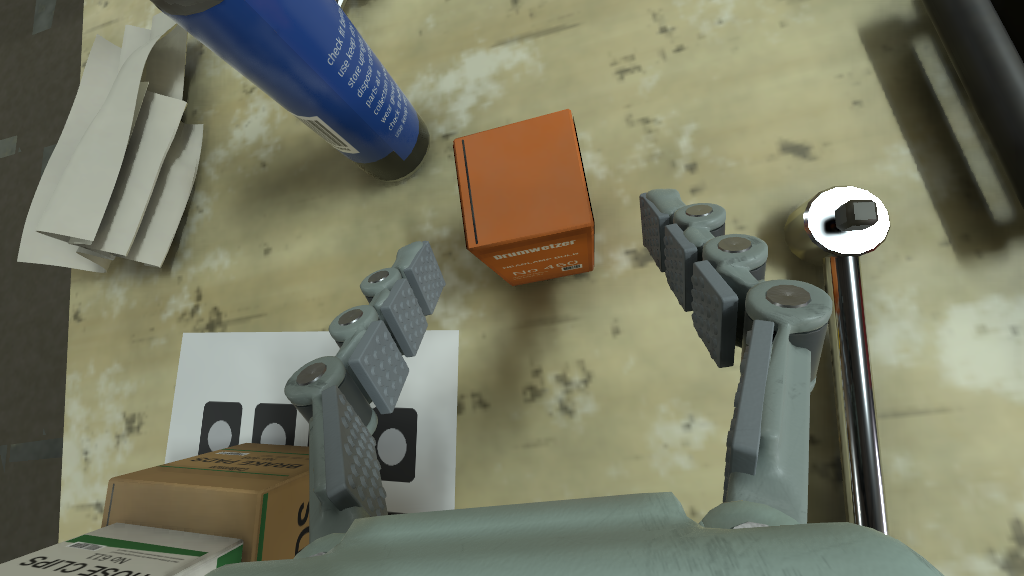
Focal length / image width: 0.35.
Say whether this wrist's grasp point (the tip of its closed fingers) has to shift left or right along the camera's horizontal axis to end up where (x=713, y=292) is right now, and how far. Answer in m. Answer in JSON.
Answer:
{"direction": "right", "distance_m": 0.038}

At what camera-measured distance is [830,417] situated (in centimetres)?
19.0

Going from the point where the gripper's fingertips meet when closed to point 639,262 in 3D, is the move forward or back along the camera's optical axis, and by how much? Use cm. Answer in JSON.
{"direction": "forward", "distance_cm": 7.2}

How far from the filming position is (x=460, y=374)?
23.2cm

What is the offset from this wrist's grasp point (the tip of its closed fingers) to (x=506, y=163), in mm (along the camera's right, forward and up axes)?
(-11, 6, 38)

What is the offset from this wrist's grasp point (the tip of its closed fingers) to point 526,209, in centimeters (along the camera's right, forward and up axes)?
(-0.3, 0.1, 1.8)

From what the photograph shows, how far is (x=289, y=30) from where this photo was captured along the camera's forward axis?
0.147 metres

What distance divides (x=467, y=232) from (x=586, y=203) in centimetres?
4.8

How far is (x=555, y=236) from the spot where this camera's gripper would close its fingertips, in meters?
0.011

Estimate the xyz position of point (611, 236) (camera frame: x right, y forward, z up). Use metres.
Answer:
(0.059, 0.227, 0.030)

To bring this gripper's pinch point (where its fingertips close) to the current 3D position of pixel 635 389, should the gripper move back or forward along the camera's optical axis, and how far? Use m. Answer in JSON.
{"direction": "forward", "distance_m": 0.061}

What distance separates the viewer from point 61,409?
138.6 cm

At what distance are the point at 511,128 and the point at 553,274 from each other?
85 millimetres

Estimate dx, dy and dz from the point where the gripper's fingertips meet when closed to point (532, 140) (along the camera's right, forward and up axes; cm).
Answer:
(-0.1, 0.5, 4.7)

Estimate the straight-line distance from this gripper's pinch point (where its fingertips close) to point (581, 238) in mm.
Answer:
22

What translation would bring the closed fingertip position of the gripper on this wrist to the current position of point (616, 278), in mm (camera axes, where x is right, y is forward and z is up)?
(51, 73, -7)

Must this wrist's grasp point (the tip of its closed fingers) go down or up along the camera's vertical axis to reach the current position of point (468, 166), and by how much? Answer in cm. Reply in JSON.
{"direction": "up", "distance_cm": 3.8}

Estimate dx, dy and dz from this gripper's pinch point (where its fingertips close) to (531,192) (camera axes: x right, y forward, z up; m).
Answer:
(-0.001, 0.002, 0.025)

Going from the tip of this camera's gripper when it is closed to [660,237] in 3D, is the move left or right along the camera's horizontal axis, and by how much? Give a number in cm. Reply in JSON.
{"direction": "right", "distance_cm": 4.1}

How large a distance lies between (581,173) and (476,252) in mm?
51
